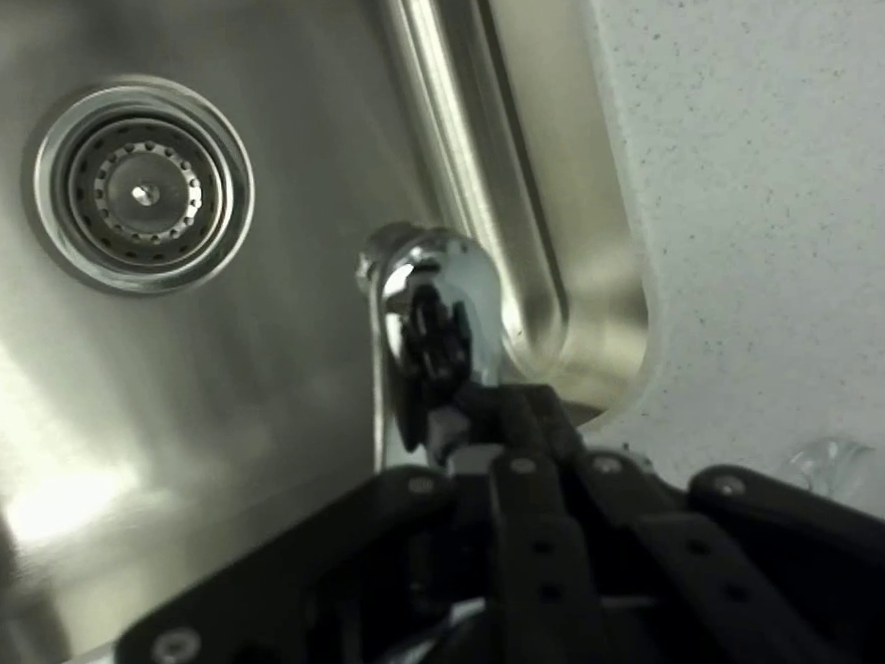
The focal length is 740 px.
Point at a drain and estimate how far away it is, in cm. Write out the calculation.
Position in the image: (144, 178)
Edges: (43, 231), (240, 143)
Apparent size = √((240 - 43)² + (231 - 143)²) = 216 px
Physical size ≈ 11.5 cm
Depth = focal length × physical size / apparent size = 740 × 11.5 / 216 = 39.4 cm
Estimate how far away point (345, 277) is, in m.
0.434
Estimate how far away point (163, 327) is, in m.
0.415
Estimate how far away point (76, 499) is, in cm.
41.5
